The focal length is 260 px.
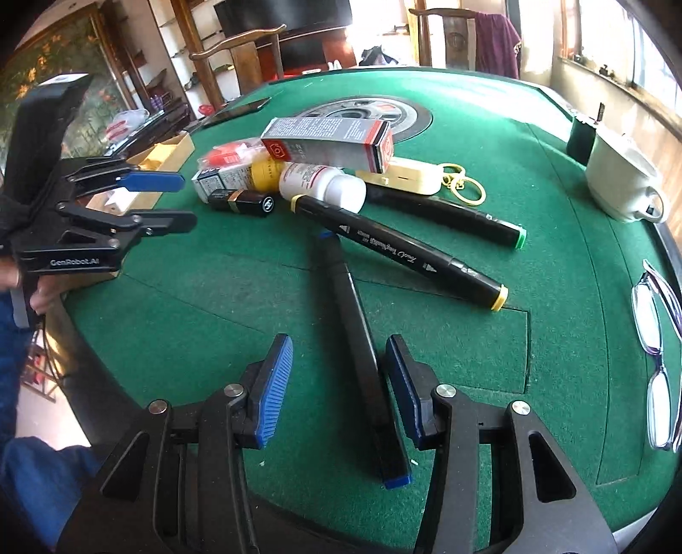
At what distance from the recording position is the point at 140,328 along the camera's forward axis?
0.167 meters

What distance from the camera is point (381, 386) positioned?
0.346ft

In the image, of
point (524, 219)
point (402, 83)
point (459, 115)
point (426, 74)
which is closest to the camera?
point (524, 219)

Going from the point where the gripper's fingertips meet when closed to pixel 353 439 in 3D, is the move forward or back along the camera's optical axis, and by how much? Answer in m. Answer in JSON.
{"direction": "back", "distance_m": 0.025}

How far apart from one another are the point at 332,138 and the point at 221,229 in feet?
0.417

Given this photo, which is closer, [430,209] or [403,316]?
[403,316]

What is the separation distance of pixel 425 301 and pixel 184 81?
3.444 m

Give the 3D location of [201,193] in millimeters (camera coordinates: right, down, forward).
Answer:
(-140, -88, 234)

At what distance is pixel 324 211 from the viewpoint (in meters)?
0.162

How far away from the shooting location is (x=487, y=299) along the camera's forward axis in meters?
0.121

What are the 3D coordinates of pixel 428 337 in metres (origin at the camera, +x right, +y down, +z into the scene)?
(0.046, 0.030, 0.127)

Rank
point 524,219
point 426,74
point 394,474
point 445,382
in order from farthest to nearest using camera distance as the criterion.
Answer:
point 426,74
point 524,219
point 445,382
point 394,474

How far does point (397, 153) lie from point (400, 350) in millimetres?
206

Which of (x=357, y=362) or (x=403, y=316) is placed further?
(x=403, y=316)

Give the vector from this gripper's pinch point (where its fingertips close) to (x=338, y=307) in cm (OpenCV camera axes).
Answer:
(-0.1, -2.2, 0.6)

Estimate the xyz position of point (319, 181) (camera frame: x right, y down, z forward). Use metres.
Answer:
(-0.013, -0.066, 0.170)

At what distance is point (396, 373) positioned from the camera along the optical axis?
0.094 m

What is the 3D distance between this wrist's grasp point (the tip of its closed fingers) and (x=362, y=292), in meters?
0.038

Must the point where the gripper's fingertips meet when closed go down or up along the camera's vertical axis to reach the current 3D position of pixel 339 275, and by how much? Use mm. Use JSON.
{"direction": "up", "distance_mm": 39}

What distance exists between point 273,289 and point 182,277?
9.0cm

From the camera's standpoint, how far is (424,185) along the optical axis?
0.533 ft

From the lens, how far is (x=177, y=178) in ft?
0.595

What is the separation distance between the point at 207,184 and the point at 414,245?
0.206 m

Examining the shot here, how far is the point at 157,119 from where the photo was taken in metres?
1.232

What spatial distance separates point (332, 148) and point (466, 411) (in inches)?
6.27

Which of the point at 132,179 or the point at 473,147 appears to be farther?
the point at 473,147
